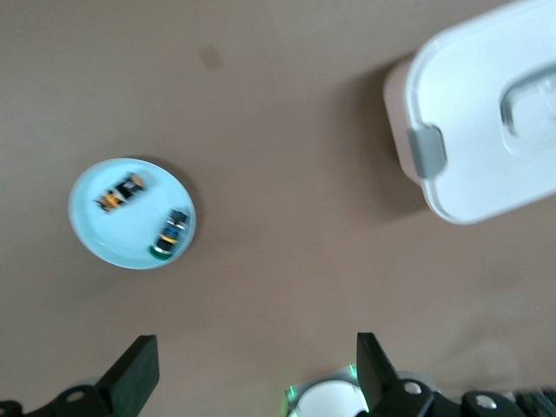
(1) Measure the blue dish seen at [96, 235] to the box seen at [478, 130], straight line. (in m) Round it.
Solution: About 0.58 m.
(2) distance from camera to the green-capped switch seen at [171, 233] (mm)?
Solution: 525 mm.
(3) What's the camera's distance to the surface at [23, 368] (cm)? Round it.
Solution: The depth is 62 cm.
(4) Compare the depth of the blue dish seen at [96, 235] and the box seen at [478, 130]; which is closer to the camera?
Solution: The box is closer to the camera.
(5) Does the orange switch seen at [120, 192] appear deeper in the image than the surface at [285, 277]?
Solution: No.
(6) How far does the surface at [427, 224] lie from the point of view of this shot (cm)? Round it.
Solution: The depth is 61 cm.
